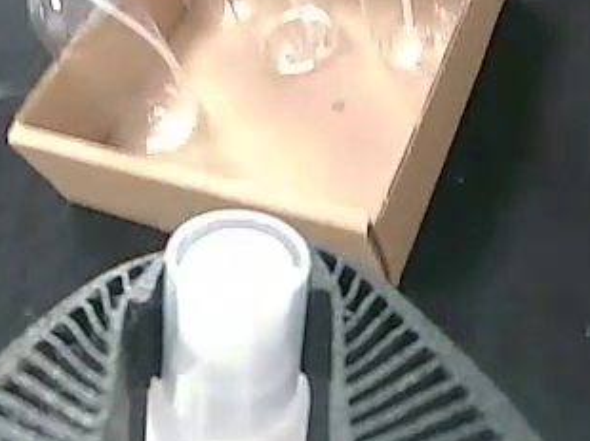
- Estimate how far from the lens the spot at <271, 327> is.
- 11.6 centimeters
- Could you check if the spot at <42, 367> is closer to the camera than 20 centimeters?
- yes
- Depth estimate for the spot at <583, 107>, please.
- 31.9 centimeters
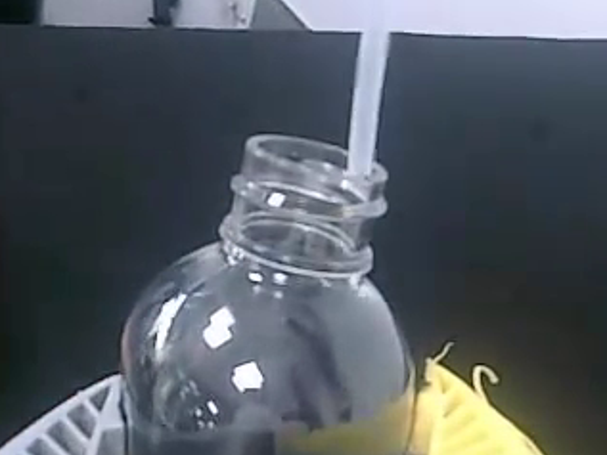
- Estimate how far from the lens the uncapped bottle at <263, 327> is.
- 11.4 centimeters
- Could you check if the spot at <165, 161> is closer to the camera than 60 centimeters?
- yes
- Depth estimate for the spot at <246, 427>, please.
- 11.3 centimeters
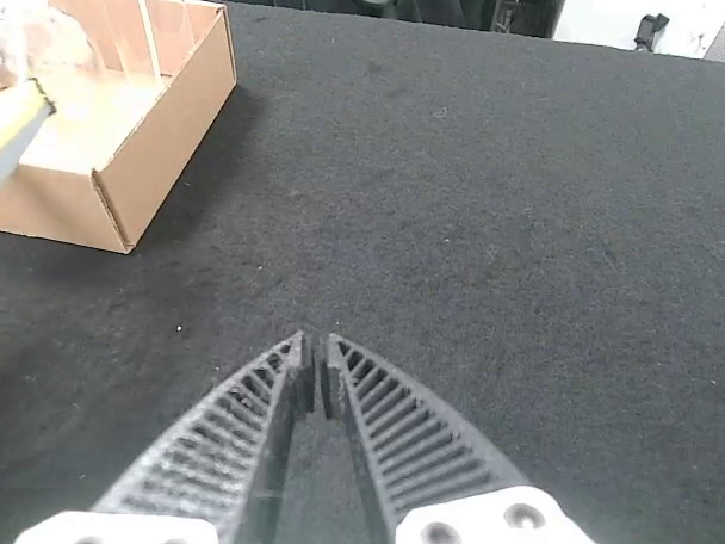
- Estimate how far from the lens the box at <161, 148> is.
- 27.1 centimeters
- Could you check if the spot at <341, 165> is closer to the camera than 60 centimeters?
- yes
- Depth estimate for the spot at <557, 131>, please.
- 32.5 centimeters
